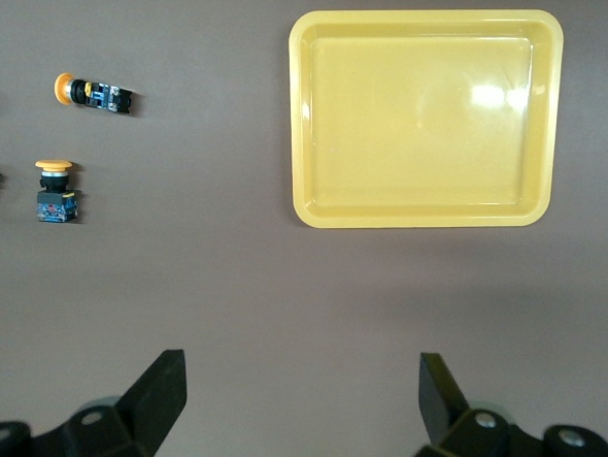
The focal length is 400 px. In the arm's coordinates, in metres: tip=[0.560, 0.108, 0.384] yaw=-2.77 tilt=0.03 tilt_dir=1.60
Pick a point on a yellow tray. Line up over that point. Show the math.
Yellow tray: at (426, 117)
Spot straight below the gripper: (324, 222)
Offset right in the picture ≈ 0.134 m
Offset up in the picture ≈ 0.135 m
Picture right, in the arm's axes = (cos(yaw), sin(yaw)) = (cos(-2.77), sin(-2.77)) = (-0.932, -0.363)
Picture up, in the arm's axes = (-sin(yaw), cos(yaw)) = (0.363, -0.932)
Move = offset right × picture right + offset up × picture up = 0.134 × (-0.932, -0.363) + 0.135 × (0.363, -0.932) = (-0.076, -0.174) m
Goal = tip + move = (0.560, 0.108) + (-0.076, -0.174) = (0.484, -0.066) m
Length of the move = √((-0.076)² + (-0.174)²) = 0.190 m
Lined up before moving (within 0.02 m)? 0.190 ≥ 0.02, so no
